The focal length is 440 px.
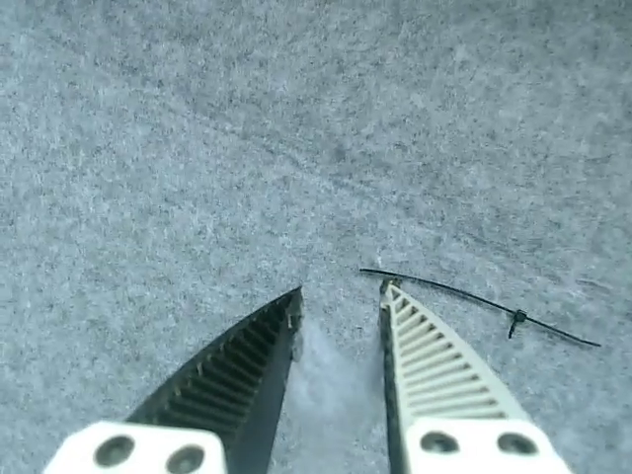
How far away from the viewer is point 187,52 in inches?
9.60

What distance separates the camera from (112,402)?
247mm

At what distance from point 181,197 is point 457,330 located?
0.518 ft

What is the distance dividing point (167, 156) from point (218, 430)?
0.190m

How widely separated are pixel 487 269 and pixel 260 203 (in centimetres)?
11.7

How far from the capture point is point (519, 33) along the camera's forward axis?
210 millimetres

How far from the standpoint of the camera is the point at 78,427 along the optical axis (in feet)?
0.817

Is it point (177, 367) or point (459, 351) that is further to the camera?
point (177, 367)

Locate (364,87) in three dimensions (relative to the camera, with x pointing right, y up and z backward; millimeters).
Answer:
(25, 75, -224)

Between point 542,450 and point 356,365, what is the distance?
15.0 cm

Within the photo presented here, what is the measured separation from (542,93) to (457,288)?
9.9cm

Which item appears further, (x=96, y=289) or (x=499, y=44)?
(x=96, y=289)

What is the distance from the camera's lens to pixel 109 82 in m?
0.253

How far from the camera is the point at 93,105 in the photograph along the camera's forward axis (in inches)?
10.03

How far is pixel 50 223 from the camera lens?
0.258 metres

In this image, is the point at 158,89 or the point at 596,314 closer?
the point at 596,314

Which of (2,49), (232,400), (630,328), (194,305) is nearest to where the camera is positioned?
(232,400)

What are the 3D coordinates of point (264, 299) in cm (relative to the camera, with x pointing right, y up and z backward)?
(-2.7, -3.3, -23.2)

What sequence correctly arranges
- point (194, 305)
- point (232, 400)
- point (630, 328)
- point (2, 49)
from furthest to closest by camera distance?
point (2, 49) → point (194, 305) → point (630, 328) → point (232, 400)

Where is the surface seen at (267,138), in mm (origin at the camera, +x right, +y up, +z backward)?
(-25, 51, -234)

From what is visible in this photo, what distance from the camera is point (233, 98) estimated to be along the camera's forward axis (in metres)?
0.238

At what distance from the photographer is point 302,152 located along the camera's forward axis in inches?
9.04

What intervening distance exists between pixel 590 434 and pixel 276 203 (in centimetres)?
18.0
